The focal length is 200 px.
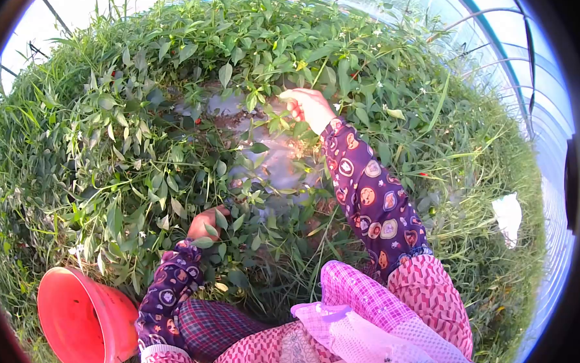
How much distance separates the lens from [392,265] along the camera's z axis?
242 millimetres

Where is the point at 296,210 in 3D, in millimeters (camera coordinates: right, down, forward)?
(18, 87, 589)

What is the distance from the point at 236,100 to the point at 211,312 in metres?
0.771

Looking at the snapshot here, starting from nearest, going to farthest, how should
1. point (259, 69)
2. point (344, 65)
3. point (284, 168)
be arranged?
point (344, 65) → point (259, 69) → point (284, 168)

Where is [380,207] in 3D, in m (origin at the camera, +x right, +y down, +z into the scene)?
(0.156, 0.044, 0.317)

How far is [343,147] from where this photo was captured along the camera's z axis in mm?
373

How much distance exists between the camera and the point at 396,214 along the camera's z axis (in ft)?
0.969

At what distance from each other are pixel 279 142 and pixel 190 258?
503 millimetres

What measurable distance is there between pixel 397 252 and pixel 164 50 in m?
0.635

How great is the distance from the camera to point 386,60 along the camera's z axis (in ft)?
1.501

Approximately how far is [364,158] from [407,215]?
13.1 centimetres

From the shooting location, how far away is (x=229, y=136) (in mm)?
711

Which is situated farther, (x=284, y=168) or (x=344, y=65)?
(x=284, y=168)

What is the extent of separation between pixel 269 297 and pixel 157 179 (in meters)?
0.506

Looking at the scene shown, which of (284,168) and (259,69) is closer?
(259,69)

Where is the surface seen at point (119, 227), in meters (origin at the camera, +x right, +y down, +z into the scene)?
(-0.339, 0.091, 0.281)

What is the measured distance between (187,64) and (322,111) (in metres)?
0.618

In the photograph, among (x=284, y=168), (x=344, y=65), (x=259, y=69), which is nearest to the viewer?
(x=344, y=65)

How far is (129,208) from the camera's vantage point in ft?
1.286

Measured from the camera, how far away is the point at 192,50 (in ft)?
1.255

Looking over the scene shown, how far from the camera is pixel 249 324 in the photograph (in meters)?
0.316

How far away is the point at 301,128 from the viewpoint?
0.518 metres
